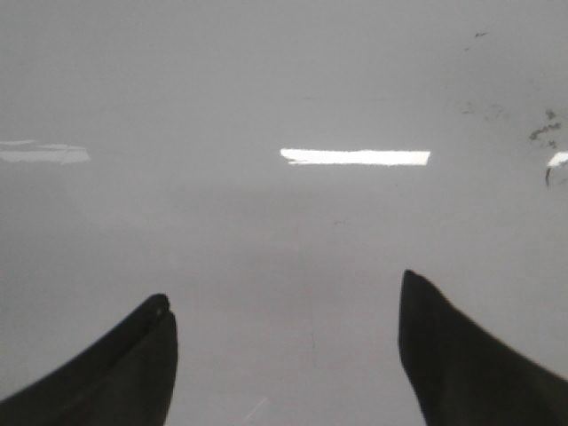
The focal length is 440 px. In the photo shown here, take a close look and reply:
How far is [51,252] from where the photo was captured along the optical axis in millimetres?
373

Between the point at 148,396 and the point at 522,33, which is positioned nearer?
the point at 148,396

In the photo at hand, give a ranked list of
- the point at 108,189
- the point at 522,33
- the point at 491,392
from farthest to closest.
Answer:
the point at 108,189 > the point at 522,33 > the point at 491,392

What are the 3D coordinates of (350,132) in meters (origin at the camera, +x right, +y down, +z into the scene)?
(0.054, -0.055, 0.340)

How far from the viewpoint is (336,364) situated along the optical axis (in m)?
0.358

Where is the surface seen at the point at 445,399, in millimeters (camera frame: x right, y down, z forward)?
(33, 40, 89)

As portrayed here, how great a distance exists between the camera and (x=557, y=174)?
0.330m

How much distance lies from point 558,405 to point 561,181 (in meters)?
0.320

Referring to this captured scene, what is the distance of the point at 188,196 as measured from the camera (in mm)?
358

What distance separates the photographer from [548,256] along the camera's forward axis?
337 millimetres

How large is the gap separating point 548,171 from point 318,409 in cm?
26.0

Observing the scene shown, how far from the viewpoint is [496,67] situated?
32.5 cm

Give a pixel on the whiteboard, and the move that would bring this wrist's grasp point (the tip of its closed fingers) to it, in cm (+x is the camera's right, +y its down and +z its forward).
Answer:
(284,240), offset (0.0, -0.1, 23.7)

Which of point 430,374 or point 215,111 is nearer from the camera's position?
point 430,374

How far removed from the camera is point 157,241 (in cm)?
36.3

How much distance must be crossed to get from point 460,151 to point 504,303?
123 millimetres

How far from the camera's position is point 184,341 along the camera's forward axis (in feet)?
1.211

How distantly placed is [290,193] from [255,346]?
0.131 m
